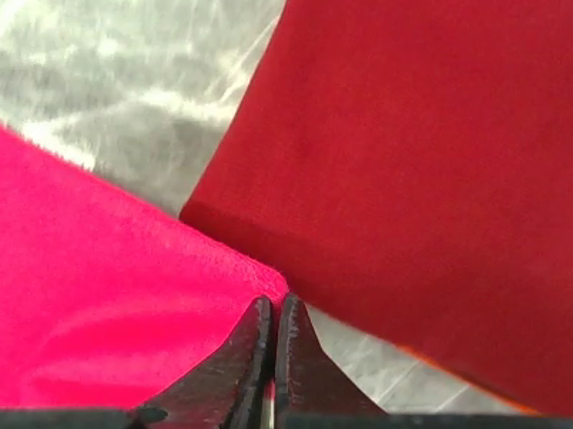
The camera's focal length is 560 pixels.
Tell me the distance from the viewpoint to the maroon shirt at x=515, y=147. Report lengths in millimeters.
179

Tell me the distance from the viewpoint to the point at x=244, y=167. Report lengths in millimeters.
175

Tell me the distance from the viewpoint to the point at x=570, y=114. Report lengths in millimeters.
184

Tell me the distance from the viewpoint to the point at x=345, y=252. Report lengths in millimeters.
173

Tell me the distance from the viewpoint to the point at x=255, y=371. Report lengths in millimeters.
95

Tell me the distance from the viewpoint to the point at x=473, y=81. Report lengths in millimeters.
185

